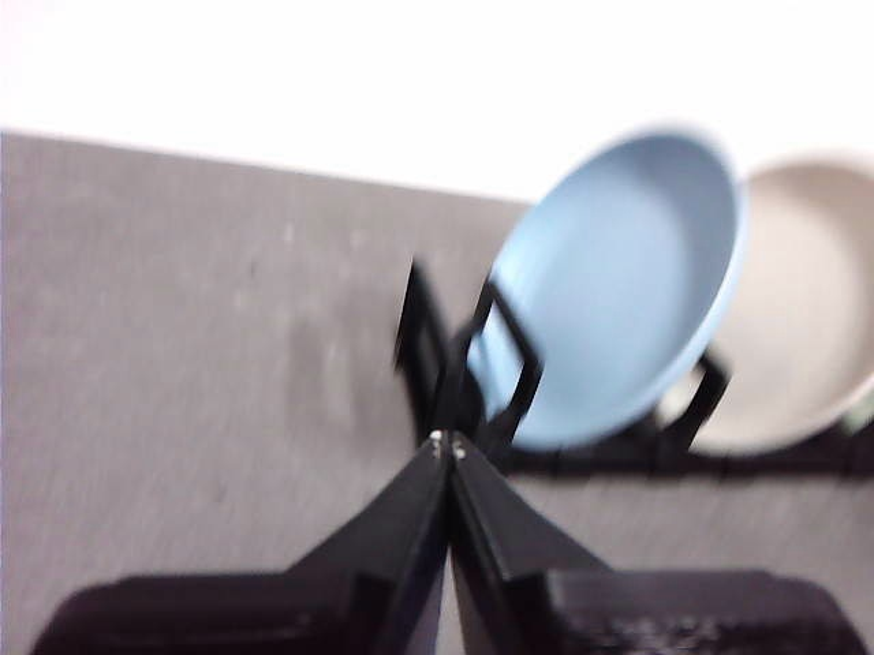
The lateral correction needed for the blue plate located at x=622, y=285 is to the right.
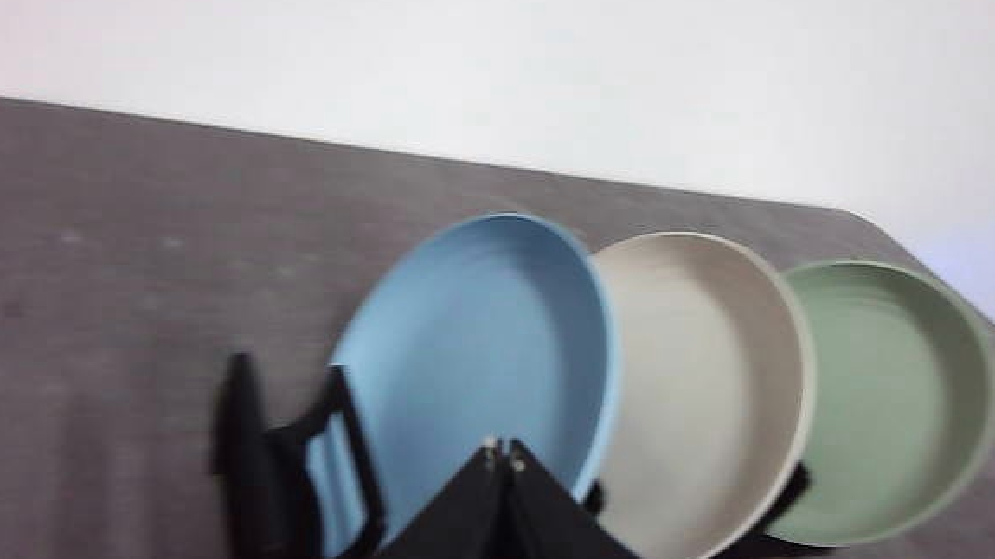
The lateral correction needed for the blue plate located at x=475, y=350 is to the left.
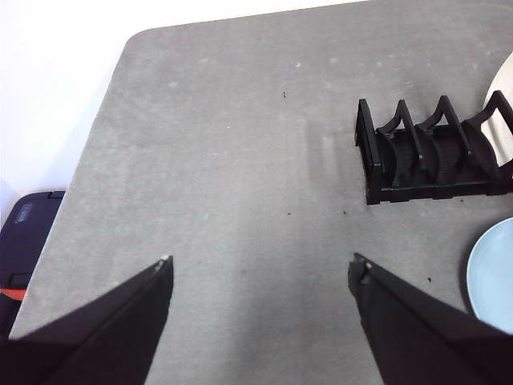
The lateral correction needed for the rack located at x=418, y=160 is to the right.
